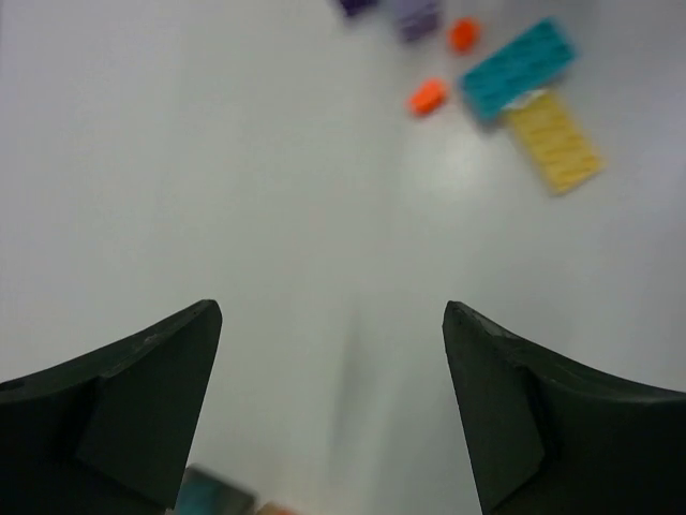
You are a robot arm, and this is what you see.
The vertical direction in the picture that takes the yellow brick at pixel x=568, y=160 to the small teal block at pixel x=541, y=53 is up.
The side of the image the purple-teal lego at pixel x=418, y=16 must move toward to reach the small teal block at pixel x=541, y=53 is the right.
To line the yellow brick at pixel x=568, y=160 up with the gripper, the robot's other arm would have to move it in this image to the left.
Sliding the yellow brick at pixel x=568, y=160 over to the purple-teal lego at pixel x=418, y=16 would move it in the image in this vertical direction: up.
